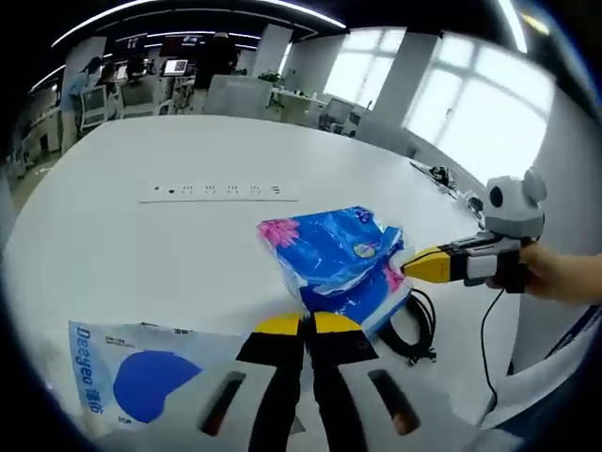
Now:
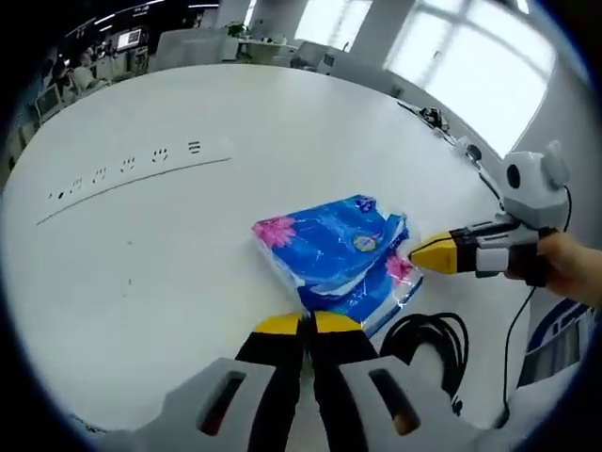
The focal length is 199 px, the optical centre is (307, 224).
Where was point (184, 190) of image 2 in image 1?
[275, 213]
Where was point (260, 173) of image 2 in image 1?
[315, 212]
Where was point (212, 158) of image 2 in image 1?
[287, 199]
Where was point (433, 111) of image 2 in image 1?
[441, 169]
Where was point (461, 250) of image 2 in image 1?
moved
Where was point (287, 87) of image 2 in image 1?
[323, 152]
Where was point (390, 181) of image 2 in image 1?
[389, 224]
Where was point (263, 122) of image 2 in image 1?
[312, 181]
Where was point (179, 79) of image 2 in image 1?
[242, 130]
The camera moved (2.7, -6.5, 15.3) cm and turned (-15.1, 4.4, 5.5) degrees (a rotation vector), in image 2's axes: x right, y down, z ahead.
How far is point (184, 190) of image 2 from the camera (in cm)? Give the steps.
In image 1: (275, 213)
Lens distortion: too large to triangulate
Depth by eye ≈ 15.0 cm
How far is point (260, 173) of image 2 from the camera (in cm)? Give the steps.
In image 1: (315, 212)
Lens distortion: small
Corrected for the turn = (315, 212) rotated by (15.1, -4.4, -5.5) degrees = (296, 157)
Shift in x = 296 - 260 = 36 px
Pixels from centre = 296 - 307 = -11 px
Depth = (focal length · move right - pixels from centre · move ahead) / shift = (199 · 2.7 - (-11) · 15.3) / 36 = (537.3 - (-168.3)) / 36 = 705.6 / 36 = 19.6 cm
